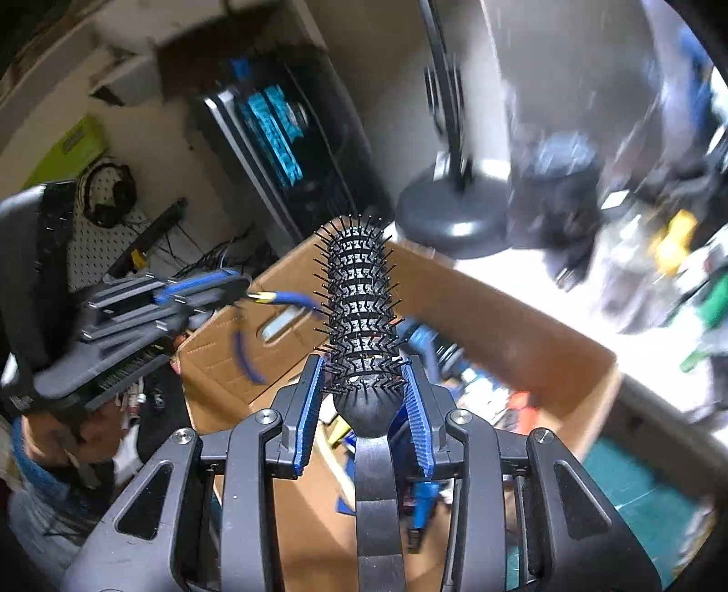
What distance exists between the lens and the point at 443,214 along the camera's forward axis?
260 mm

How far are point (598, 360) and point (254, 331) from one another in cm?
36.0

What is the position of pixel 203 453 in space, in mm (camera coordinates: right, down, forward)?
(-48, 49, 65)

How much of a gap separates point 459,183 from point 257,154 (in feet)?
0.77

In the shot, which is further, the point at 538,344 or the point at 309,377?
the point at 538,344

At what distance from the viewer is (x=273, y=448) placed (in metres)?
0.07

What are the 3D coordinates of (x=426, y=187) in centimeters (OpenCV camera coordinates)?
(7.3, -12.0, 29.9)

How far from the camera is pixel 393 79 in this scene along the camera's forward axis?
0.31 meters

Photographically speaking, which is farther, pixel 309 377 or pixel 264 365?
pixel 264 365

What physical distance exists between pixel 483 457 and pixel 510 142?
20.0 centimetres

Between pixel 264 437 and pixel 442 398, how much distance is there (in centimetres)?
6.0

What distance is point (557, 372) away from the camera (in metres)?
0.19

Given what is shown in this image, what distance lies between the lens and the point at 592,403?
0.448 feet

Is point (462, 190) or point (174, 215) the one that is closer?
point (462, 190)

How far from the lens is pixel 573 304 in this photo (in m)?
0.17

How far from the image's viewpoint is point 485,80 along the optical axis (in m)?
0.23

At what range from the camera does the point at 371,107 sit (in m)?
0.38

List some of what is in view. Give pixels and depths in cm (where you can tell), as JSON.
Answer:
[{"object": "black round hairbrush", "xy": [357, 301], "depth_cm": 12.9}, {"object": "green cutting mat", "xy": [637, 492]}, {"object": "pliers", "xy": [278, 298]}, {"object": "open cardboard box", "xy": [492, 319], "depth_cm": 22.4}]
